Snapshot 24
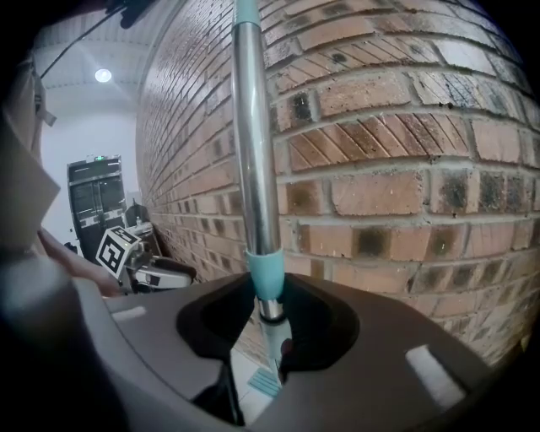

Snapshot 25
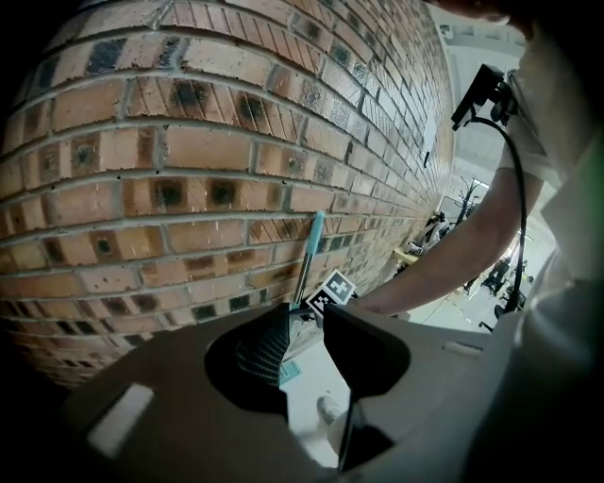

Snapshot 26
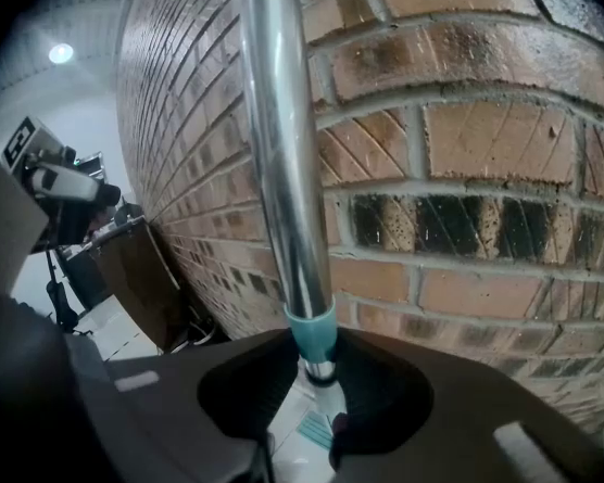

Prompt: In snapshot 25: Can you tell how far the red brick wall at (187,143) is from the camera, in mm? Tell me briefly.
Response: Depth: 123 mm.

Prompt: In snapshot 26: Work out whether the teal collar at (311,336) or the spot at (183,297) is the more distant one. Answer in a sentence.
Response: It would be the spot at (183,297).

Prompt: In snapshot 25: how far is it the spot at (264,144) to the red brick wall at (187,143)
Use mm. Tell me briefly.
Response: Roughly 102 mm.

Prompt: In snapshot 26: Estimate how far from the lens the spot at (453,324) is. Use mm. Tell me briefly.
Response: Estimated at 113 mm.

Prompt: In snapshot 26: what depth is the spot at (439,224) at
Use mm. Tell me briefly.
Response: 97 mm, roughly.

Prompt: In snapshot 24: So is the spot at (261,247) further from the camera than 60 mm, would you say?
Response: yep

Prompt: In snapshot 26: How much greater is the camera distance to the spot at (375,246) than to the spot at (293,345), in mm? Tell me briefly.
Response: Around 51 mm deeper.

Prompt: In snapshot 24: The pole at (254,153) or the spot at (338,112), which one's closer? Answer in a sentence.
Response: The pole at (254,153) is closer to the camera.

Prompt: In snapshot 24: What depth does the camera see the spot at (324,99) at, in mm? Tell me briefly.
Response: Depth: 123 mm.

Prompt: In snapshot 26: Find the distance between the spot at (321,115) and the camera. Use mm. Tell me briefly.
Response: 115 mm, roughly.

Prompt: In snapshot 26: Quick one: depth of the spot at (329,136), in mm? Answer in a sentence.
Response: The camera is 119 mm from the spot at (329,136).

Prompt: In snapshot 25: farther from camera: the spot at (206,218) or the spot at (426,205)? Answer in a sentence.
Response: The spot at (426,205) is further away.

